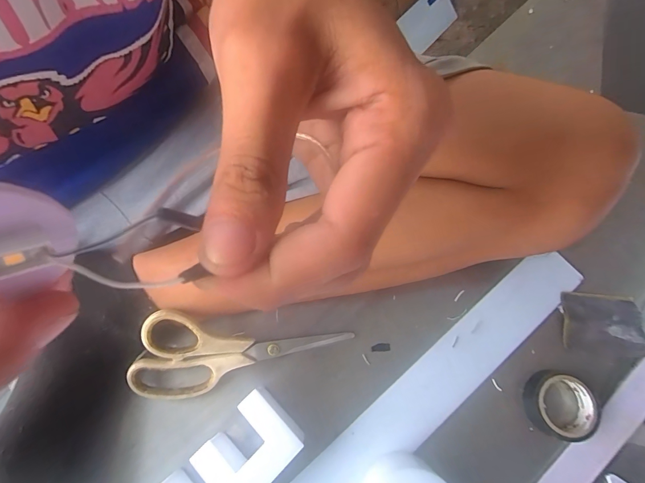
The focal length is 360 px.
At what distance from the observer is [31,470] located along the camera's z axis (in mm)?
254

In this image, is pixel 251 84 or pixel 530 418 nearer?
pixel 251 84

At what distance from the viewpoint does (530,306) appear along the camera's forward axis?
33.9cm

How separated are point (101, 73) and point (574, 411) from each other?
0.45m

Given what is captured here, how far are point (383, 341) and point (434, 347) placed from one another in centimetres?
4.6

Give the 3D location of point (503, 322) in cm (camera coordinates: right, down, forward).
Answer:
(16.6, 7.5, 33.2)

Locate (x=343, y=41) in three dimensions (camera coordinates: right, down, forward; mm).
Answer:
(6, -52, 94)

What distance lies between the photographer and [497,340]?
32.9 centimetres

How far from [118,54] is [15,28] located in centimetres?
5.9

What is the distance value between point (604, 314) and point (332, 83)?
0.36 metres

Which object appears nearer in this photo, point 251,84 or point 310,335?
point 251,84

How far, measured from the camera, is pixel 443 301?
0.34 meters

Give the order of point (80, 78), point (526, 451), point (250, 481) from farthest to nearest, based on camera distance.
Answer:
point (526, 451), point (250, 481), point (80, 78)

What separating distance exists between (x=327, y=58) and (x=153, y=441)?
1.119 feet

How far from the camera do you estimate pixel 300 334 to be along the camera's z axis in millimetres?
332

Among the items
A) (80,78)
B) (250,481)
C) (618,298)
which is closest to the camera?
(80,78)

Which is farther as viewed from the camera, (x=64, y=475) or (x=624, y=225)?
(x=624, y=225)

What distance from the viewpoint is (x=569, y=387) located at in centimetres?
32.1

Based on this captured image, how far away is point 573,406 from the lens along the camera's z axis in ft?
1.04

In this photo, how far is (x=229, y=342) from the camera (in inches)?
12.13

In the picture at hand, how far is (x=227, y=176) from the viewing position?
0.09 metres

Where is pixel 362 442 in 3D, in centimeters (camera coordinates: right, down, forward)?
(3.3, 17.0, 30.5)

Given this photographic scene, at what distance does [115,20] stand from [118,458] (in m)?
0.33
